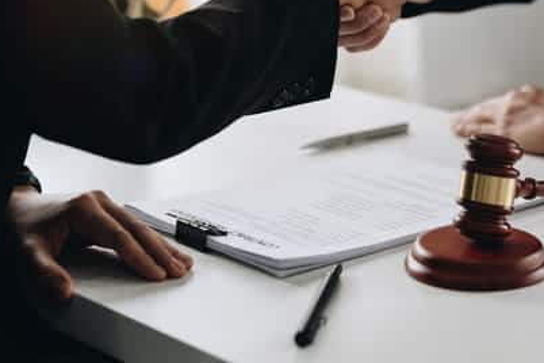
Question: For the silver pen at (357,137), is its width over 0.025m?
A) No
B) Yes
Answer: A) No

Question: Pick the nearer of the silver pen at (357,137) and the sound block at (478,262).
A) the sound block
B) the silver pen
Answer: A) the sound block

